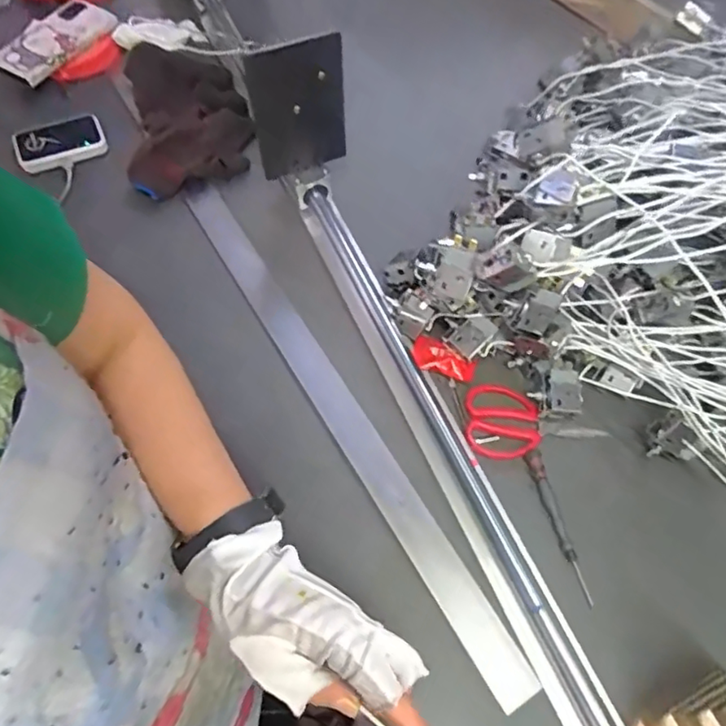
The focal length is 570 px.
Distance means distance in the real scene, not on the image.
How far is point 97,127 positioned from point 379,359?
0.482m

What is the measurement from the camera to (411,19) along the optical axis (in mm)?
887

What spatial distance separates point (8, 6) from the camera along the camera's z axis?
887 mm

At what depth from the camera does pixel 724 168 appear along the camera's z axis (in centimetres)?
49.9

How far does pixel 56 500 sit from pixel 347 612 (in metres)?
0.166

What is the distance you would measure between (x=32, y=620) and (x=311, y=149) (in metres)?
0.529

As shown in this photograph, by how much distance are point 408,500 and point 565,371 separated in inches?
8.08

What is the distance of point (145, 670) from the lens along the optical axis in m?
0.315

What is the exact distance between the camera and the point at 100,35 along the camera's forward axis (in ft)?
2.694

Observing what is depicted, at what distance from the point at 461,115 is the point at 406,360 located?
1.310ft

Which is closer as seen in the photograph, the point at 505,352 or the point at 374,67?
the point at 505,352

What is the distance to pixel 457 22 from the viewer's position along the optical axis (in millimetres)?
859

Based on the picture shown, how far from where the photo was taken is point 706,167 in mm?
511

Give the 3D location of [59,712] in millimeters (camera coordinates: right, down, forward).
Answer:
(-134, 155, 254)

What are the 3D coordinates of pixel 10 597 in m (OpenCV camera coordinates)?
(-0.144, 0.096, 0.236)

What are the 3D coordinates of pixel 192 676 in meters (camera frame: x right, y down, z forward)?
(-0.122, 0.226, 0.411)

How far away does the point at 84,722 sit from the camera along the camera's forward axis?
26.9 centimetres

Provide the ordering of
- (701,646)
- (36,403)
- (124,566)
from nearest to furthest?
(36,403) → (124,566) → (701,646)

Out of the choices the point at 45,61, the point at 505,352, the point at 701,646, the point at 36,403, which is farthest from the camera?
the point at 45,61

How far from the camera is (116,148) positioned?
759 mm

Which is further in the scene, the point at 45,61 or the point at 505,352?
the point at 45,61

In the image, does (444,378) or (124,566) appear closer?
(124,566)

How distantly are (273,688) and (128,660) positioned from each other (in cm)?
7.8
